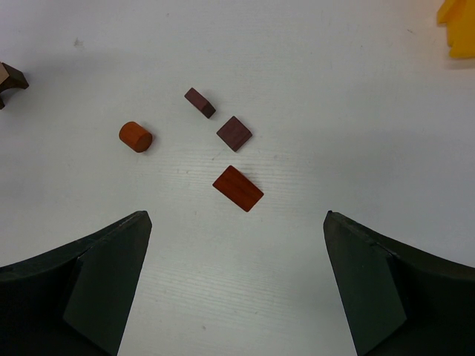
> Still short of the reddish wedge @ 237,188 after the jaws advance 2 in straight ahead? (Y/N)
Y
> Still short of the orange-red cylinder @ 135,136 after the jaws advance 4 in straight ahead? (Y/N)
Y
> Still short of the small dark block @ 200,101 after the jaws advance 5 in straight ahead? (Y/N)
Y
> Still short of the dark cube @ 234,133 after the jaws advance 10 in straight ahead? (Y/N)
N
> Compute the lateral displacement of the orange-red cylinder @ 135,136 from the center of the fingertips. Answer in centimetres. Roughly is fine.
left by 12 cm
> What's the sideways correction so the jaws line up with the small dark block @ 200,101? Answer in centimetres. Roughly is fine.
left by 4 cm
